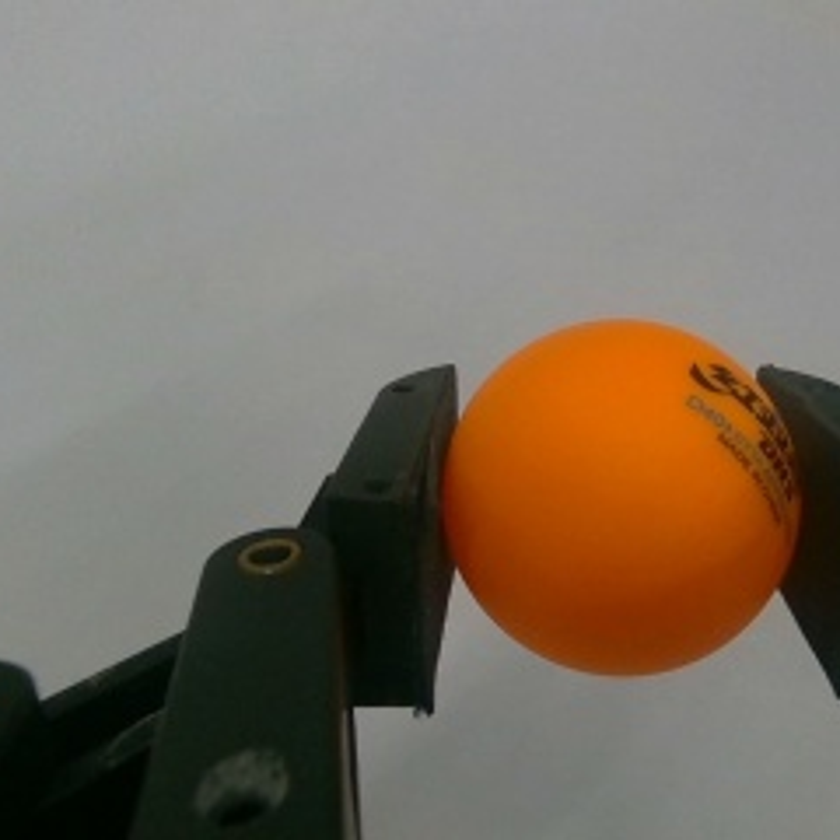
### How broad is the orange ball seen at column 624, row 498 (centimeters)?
4.2cm

